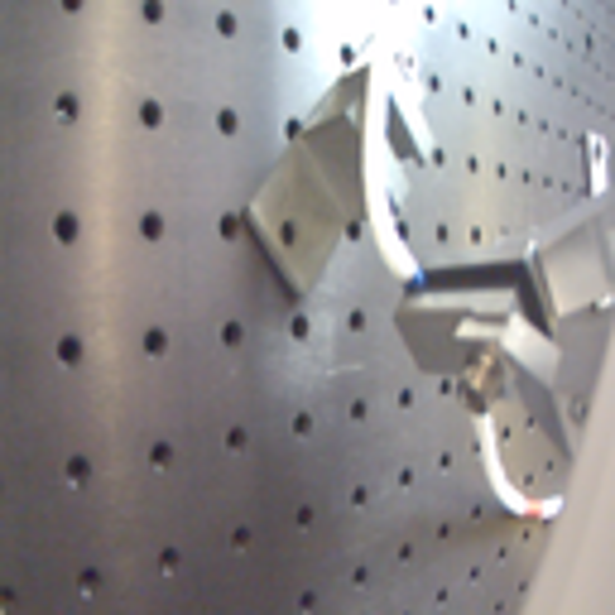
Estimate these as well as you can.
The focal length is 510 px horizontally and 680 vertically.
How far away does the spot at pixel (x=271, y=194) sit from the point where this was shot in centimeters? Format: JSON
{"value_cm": 15.6}
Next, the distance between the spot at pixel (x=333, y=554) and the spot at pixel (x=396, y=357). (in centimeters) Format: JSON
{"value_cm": 6.1}
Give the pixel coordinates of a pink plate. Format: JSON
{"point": null}
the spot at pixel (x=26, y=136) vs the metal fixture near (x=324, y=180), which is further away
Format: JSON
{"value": "metal fixture near (x=324, y=180)"}
